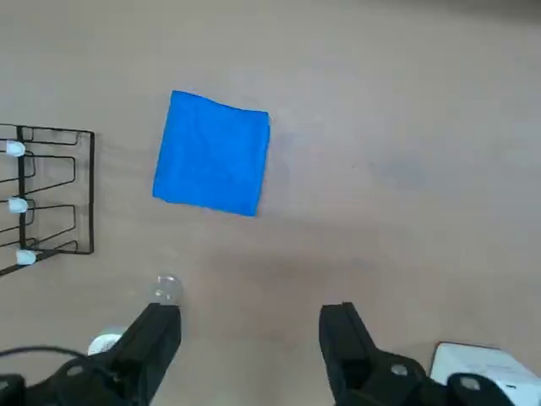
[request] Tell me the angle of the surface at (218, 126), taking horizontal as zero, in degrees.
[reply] 6 deg.
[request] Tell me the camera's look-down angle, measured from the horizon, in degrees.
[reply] 83 deg.
